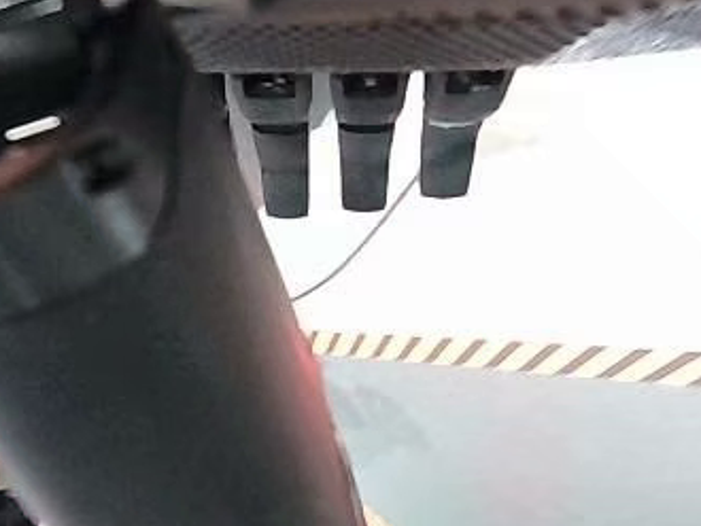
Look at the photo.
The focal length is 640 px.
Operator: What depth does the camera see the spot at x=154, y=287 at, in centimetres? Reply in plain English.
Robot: The distance from the camera to the spot at x=154, y=287 is 5.6 cm.
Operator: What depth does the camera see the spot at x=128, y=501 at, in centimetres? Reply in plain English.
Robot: The distance from the camera to the spot at x=128, y=501 is 6.8 cm.
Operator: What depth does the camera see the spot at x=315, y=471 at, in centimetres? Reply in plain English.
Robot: The distance from the camera to the spot at x=315, y=471 is 8.6 cm.
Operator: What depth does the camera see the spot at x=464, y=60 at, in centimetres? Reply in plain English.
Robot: The distance from the camera to the spot at x=464, y=60 is 8.2 cm.
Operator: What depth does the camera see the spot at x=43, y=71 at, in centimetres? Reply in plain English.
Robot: The distance from the camera to the spot at x=43, y=71 is 4.8 cm.
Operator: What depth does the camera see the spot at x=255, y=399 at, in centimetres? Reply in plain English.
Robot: The distance from the camera to the spot at x=255, y=399 is 7.1 cm.
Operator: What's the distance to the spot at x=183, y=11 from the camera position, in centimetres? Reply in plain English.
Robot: From the lens, the spot at x=183, y=11 is about 6.2 cm away.
